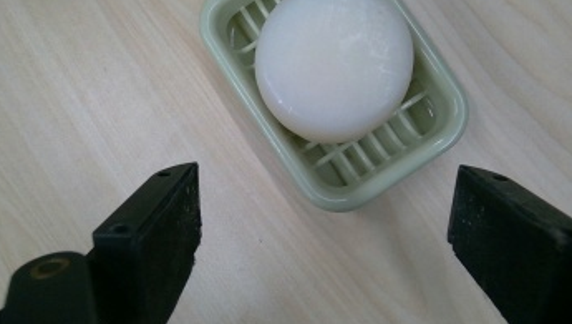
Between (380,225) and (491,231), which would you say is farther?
(380,225)

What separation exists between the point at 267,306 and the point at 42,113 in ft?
0.564

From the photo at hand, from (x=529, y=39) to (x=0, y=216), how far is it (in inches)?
12.28

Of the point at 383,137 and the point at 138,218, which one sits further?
the point at 383,137

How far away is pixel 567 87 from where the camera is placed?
7.17 inches

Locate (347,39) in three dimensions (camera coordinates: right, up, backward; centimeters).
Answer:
(2.4, 4.8, -14.1)

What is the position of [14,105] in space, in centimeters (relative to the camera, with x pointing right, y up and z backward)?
(-16.1, 3.4, -21.4)

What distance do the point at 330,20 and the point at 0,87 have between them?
0.663ft

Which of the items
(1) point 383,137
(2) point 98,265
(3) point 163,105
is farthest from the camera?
(3) point 163,105

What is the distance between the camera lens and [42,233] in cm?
21.1

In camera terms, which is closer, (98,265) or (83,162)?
(98,265)

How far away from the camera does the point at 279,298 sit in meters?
0.197

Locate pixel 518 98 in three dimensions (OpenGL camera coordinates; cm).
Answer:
(12.1, 3.3, -18.5)

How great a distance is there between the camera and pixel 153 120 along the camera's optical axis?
20.6 centimetres

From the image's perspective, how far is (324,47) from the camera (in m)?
0.142

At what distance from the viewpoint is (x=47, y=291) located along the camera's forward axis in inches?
2.28

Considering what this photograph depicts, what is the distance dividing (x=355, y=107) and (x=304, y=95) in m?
0.021

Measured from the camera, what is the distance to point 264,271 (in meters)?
0.198

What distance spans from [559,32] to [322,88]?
138 millimetres

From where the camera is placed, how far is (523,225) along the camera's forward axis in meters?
0.070

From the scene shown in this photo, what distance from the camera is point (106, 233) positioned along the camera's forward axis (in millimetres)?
65

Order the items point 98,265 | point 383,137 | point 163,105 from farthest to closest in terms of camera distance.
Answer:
point 163,105, point 383,137, point 98,265

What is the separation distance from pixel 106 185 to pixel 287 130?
0.371 ft
